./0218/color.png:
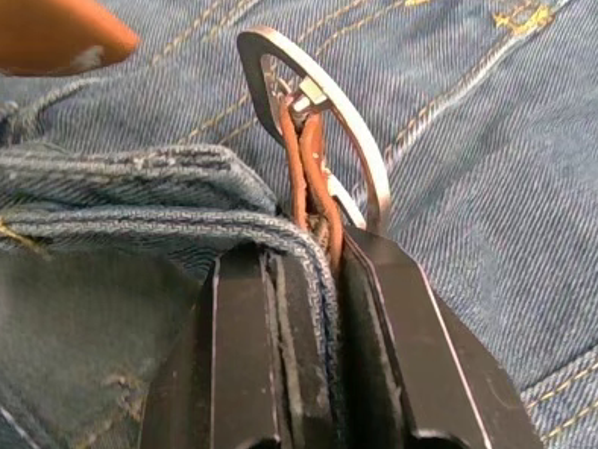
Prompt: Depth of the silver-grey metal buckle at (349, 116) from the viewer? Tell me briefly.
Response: Depth: 9.4 centimetres.

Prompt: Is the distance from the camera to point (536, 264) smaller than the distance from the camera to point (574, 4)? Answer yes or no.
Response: yes

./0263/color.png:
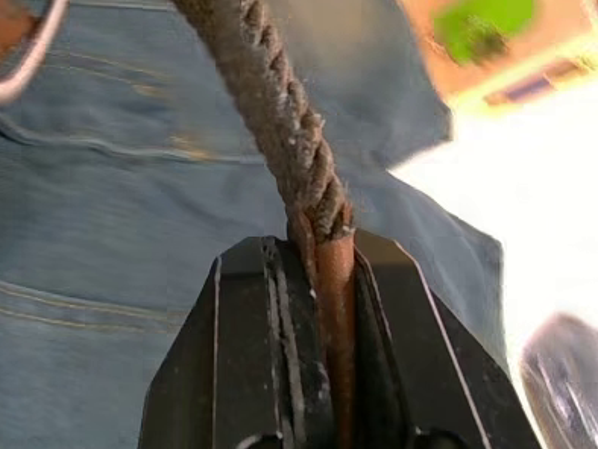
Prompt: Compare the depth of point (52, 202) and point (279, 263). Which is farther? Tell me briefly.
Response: Probably point (52, 202).

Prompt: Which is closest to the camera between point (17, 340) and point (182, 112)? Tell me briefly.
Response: That's point (17, 340).

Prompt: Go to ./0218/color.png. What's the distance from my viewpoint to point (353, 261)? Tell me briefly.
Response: It's about 7.7 centimetres away.

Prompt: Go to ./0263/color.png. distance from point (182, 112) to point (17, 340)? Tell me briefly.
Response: Just about 12.0 centimetres.

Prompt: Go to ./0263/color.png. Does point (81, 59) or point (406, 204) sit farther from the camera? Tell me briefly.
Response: Point (406, 204), by depth.

